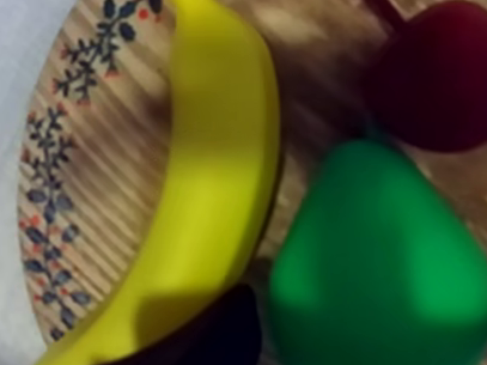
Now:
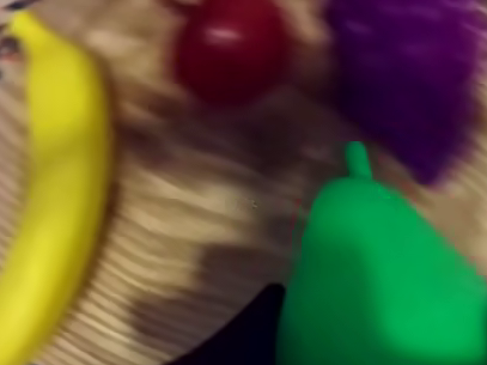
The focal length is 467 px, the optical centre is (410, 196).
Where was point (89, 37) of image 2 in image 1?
[256, 11]
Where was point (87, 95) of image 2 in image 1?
[257, 89]
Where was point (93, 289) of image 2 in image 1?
hidden
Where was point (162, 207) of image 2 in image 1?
hidden
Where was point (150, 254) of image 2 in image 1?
hidden
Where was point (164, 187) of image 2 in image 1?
hidden
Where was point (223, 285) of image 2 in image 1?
hidden
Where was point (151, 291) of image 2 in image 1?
hidden
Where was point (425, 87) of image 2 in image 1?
out of view
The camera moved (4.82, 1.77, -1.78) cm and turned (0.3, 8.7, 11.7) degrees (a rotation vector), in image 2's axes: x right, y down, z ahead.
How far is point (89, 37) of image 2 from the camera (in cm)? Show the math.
Match in image 1: (256, 11)
Lens distortion: too large to triangulate
Depth ≈ 15.1 cm
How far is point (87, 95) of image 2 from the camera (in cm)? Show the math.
Match in image 1: (257, 89)
Lens distortion: too large to triangulate
Depth ≈ 13.3 cm
